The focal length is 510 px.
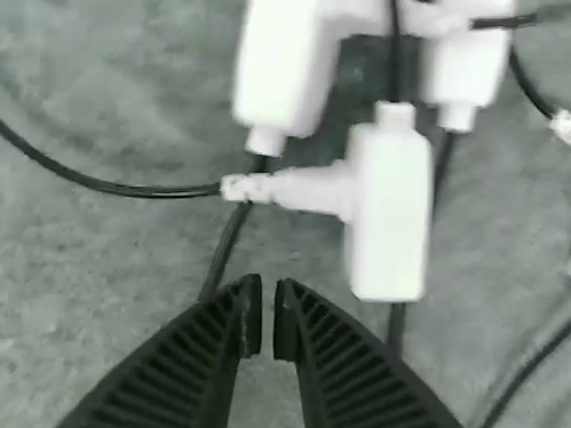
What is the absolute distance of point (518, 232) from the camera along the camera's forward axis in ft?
0.583

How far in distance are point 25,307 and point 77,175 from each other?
4.6cm

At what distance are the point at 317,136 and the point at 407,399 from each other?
0.101 m

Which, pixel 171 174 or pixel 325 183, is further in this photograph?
pixel 171 174

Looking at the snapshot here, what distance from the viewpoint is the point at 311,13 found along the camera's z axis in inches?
5.40

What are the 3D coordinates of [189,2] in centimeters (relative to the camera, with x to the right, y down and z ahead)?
(-3.0, -6.7, 16.6)

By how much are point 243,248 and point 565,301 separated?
0.381 feet

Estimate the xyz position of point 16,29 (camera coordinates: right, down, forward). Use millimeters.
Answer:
(-83, -57, 164)

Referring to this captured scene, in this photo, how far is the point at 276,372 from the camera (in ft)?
0.578

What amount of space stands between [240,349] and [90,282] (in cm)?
7.8

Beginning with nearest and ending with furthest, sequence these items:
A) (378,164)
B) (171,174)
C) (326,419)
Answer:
(326,419), (378,164), (171,174)

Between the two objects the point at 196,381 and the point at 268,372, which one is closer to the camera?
the point at 196,381

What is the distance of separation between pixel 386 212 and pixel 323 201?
0.059ft

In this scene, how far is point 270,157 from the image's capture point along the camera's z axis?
171mm

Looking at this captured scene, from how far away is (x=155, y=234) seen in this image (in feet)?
0.560

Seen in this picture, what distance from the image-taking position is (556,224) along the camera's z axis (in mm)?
178

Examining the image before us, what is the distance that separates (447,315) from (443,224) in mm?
32

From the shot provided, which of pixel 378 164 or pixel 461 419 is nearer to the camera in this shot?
pixel 378 164

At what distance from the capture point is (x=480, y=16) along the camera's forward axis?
14.2 centimetres

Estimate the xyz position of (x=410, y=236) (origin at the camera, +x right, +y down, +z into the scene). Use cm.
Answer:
(3.5, 0.6, 14.4)

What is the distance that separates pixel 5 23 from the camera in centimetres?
16.4

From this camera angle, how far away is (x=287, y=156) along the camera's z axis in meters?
0.171

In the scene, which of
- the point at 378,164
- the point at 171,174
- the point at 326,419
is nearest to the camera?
the point at 326,419
